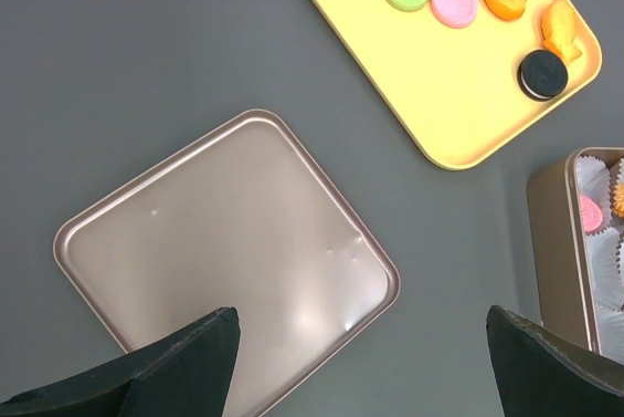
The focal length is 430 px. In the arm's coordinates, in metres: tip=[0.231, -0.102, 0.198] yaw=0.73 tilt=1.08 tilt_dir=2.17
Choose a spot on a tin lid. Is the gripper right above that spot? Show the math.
Tin lid: at (221, 272)
Going straight down, the gripper lands at: (306, 332)
Gap right in the picture ≈ -0.064 m
Gap up in the picture ≈ 0.042 m
Picture right, in the arm's axes = (cos(yaw), sin(yaw)) = (cos(0.73), sin(0.73)) = (0.745, 0.667)
Picture up, in the arm's axes = (-sin(yaw), cos(yaw)) = (-0.667, 0.745)
Move = gap right × picture right + gap up × picture up = -0.064 × (0.745, 0.667) + 0.042 × (-0.667, 0.745) = (-0.076, -0.011) m
Target = tip + move = (0.231, -0.102) + (-0.076, -0.011) = (0.155, -0.113) m
Distance to move = √((-0.076)² + (-0.011)²) = 0.077 m
Lined up (within 0.02 m)? 0.077 ≥ 0.02, so no
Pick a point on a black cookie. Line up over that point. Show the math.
Black cookie: at (543, 73)
Going straight down, the gripper lands at: (306, 332)
Gap right in the picture ≈ 0.207 m
Gap up in the picture ≈ 0.232 m
Picture right, in the arm's axes = (cos(yaw), sin(yaw)) = (cos(0.73), sin(0.73)) = (0.745, 0.667)
Picture up, in the arm's axes = (-sin(yaw), cos(yaw)) = (-0.667, 0.745)
Move = gap right × picture right + gap up × picture up = 0.207 × (0.745, 0.667) + 0.232 × (-0.667, 0.745) = (-0.001, 0.311) m
Target = tip + move = (0.231, -0.102) + (-0.001, 0.311) = (0.230, 0.209) m
Distance to move = √((-0.001)² + 0.311²) = 0.311 m
Lined up before moving (within 0.02 m)? 0.311 ≥ 0.02, so no
